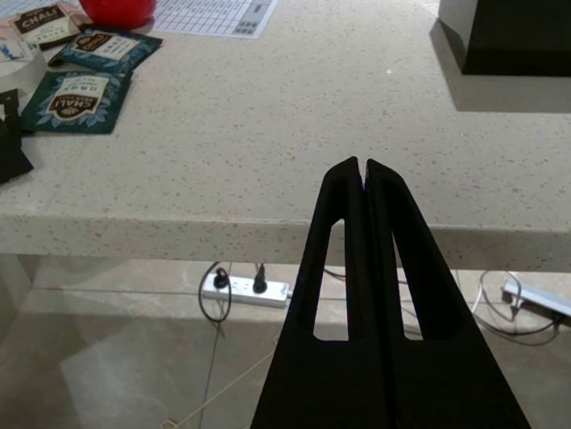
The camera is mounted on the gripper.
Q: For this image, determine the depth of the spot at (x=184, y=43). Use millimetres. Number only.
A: 525
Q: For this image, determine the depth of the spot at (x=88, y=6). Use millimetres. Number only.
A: 523
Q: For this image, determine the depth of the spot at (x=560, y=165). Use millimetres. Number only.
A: 373
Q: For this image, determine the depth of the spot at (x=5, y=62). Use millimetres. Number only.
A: 481
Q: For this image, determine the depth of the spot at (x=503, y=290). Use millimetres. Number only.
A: 1349
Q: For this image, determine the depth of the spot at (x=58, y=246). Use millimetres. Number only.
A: 366
